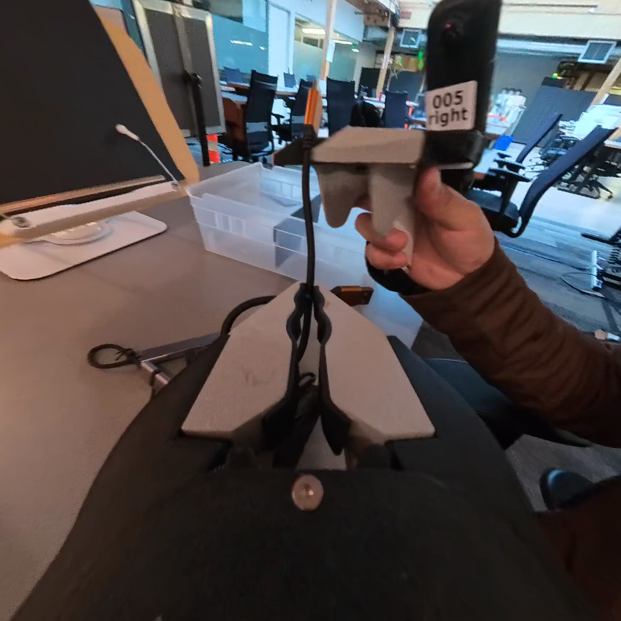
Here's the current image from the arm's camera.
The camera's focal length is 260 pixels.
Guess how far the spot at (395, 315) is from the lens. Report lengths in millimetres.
About 371 millimetres.

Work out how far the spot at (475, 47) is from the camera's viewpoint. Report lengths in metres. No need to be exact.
About 0.17 metres.

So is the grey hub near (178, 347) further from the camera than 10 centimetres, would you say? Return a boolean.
True

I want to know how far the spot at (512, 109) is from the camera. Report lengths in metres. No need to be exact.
About 4.81 metres.

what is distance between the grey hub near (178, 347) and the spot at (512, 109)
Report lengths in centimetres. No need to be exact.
About 704 centimetres.

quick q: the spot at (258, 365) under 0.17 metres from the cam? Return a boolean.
True

